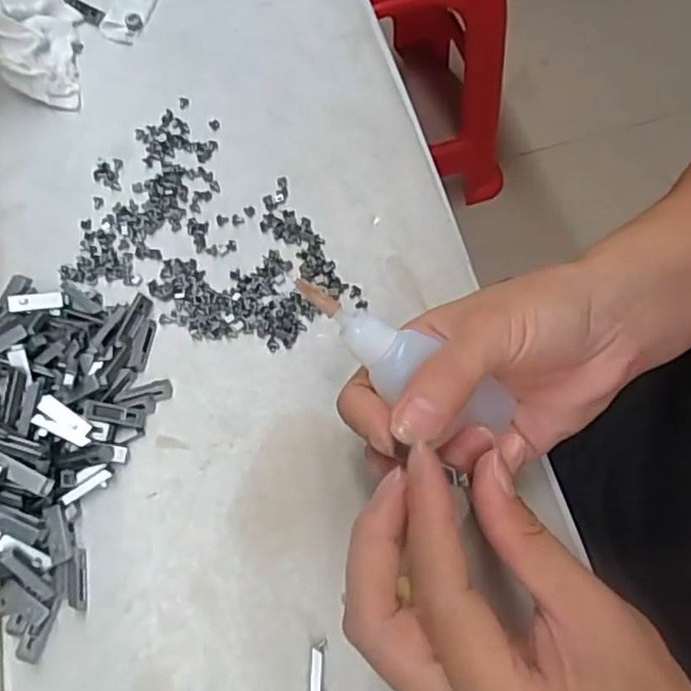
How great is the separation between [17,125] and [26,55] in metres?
0.039

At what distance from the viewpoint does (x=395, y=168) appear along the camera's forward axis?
33.6cm

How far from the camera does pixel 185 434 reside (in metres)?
0.286

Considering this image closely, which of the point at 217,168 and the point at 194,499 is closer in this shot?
the point at 194,499

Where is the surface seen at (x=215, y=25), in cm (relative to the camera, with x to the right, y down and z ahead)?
(-7.5, -18.4, 37.9)

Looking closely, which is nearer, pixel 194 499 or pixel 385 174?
pixel 194 499

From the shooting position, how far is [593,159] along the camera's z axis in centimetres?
121.9

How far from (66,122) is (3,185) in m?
0.050

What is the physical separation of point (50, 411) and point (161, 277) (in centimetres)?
8.3

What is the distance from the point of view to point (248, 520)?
270 mm

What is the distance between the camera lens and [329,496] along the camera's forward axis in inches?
10.77

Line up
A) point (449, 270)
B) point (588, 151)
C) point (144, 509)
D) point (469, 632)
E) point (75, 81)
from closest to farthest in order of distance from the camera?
point (469, 632) → point (144, 509) → point (449, 270) → point (75, 81) → point (588, 151)

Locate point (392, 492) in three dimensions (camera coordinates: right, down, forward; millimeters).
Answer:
(14, 43, 190)

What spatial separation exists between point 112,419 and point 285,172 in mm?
150

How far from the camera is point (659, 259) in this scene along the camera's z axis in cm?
24.8

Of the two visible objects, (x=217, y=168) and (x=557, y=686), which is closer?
(x=557, y=686)

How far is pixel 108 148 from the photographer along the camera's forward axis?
348 millimetres

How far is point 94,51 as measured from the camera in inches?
14.79

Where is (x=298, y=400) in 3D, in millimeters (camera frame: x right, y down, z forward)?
(-21, 24, 290)

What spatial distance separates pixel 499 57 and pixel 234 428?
82.7 centimetres

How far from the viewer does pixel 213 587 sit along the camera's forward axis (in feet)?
0.852

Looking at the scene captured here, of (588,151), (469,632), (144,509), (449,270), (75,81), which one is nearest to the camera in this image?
(469,632)

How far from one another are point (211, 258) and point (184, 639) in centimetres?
16.9
